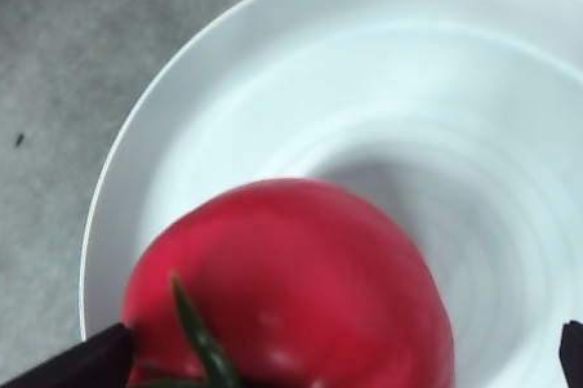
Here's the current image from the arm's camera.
distance, fingertips to the white plate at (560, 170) = 78 mm
